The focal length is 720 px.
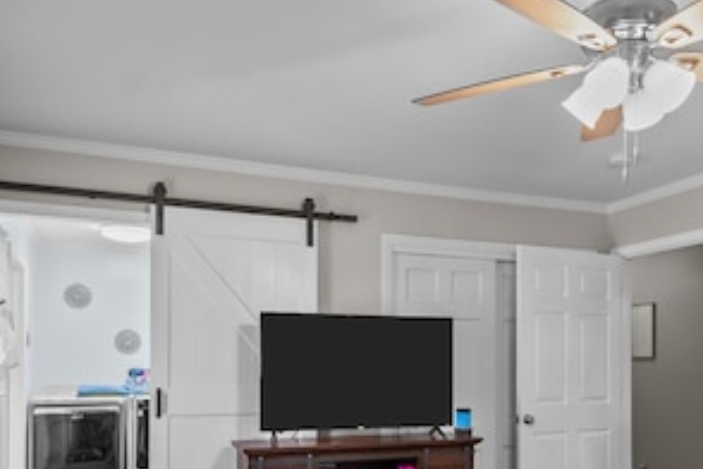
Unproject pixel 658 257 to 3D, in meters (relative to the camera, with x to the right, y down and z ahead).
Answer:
(2.65, 0.20, 5.97)

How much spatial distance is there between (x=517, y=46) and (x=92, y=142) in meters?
2.43

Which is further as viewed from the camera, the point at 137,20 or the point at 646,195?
the point at 646,195

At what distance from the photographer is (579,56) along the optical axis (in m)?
2.79

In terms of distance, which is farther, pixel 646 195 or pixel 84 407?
pixel 84 407

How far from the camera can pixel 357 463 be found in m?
3.89

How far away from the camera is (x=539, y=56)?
2.74 meters

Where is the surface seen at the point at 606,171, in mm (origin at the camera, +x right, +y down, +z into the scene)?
(1552, -372, 4307)

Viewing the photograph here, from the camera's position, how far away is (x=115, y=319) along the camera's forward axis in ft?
24.7

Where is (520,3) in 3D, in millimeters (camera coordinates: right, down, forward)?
(425, -559, 1843)

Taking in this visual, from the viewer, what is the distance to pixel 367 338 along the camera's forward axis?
13.1ft

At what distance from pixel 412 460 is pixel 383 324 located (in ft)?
2.57

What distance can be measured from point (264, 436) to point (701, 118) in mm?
2858

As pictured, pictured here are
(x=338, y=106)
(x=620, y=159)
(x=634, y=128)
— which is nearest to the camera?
(x=634, y=128)

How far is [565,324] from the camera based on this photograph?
4629 millimetres

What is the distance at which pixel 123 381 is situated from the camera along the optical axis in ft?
24.6

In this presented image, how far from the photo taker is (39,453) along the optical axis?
5.86 meters

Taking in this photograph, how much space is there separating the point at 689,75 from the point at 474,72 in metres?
1.11

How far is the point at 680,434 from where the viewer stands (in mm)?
5504

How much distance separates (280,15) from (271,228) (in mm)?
1868

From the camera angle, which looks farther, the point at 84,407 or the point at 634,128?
the point at 84,407

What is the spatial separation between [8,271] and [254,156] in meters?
2.39

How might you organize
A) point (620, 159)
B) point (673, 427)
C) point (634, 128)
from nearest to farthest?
point (634, 128) → point (620, 159) → point (673, 427)
